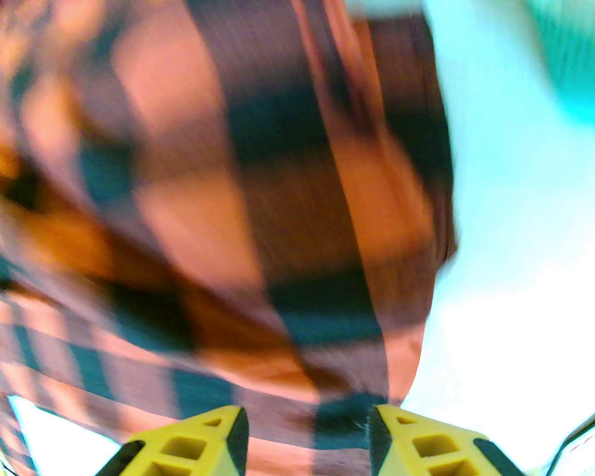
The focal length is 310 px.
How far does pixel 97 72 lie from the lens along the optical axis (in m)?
0.112

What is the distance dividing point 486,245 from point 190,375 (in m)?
0.154

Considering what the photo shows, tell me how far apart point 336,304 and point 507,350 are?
10.0 centimetres

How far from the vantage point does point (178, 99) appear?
0.377 ft

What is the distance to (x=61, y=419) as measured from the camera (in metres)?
0.162

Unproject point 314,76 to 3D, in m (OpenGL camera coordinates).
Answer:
(0.008, 0.071, -0.112)

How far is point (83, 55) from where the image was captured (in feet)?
0.358

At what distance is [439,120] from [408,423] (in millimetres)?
115

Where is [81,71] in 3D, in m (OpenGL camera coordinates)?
(-0.114, 0.096, -0.111)

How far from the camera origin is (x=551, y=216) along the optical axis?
112mm

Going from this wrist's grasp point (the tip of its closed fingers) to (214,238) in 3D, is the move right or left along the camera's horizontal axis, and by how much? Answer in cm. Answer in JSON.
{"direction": "left", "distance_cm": 3.5}

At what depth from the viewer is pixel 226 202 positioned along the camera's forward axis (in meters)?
0.122

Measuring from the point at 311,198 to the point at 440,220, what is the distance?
0.055 metres

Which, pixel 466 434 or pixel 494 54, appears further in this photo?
pixel 494 54

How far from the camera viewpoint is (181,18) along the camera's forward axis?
0.347ft

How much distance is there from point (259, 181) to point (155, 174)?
0.046 metres

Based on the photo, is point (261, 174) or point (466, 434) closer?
point (466, 434)

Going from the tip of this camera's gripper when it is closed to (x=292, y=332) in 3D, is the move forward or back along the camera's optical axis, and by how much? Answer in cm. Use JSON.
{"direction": "forward", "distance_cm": 4.2}

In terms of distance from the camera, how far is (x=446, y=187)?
11.9cm

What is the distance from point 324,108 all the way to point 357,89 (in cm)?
1.6

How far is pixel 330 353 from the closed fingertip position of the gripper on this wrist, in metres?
0.045

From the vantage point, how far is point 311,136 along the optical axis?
117 millimetres

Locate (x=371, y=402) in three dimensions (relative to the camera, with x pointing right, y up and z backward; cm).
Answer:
(3.8, -7.5, -13.8)

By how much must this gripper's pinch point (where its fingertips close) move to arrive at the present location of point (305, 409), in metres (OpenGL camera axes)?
(0.003, -0.030, -0.051)
